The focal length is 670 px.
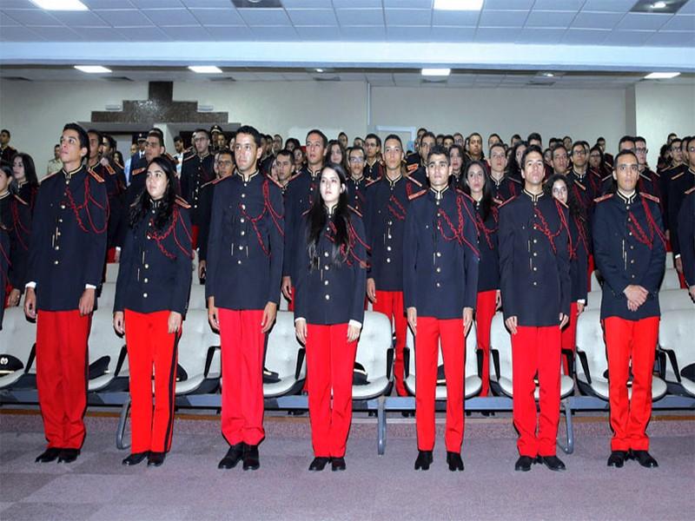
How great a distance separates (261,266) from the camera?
157 inches

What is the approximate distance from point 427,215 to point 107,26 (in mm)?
5715

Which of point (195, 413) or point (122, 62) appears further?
point (122, 62)

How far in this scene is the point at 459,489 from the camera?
3.53 meters

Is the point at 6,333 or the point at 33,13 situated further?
the point at 33,13

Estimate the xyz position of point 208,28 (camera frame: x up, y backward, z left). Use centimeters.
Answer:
(277, -795, 166)

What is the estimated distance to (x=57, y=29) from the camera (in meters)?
8.19

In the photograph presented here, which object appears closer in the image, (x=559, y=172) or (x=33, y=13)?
(x=559, y=172)

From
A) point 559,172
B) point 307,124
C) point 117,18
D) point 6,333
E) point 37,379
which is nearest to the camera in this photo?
point 37,379

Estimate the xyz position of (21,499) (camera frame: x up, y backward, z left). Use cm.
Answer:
(-122, -338, 166)

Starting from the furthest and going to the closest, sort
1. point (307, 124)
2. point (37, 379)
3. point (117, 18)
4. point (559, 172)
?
point (307, 124)
point (117, 18)
point (559, 172)
point (37, 379)

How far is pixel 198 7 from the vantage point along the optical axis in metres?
7.26

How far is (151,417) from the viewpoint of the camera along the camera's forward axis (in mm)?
4051

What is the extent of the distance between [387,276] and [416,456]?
1498 millimetres

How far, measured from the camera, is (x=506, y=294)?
4.03 m

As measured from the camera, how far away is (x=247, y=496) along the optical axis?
3438 mm

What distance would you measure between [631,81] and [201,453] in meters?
12.6

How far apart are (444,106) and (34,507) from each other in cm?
1263

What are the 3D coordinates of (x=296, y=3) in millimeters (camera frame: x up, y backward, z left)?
(2740, -7109, 542)

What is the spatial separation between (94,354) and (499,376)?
2937 millimetres

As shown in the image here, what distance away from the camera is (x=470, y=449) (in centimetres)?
424

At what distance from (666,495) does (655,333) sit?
3.20ft

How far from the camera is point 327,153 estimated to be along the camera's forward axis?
6.05m
